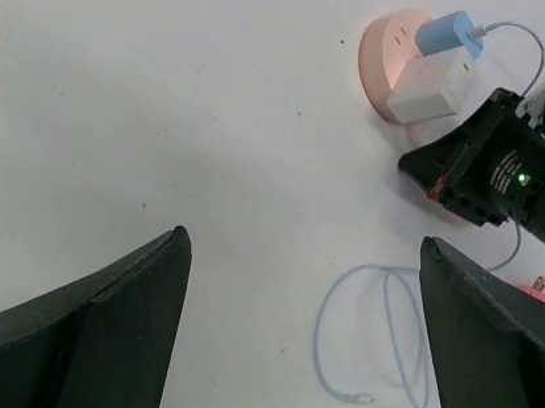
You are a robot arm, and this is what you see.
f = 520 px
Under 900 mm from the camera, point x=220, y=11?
yes

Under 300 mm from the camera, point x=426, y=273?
yes

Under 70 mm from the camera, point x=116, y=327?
no

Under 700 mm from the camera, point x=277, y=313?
yes

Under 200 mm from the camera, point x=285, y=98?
no

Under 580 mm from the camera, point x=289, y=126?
yes

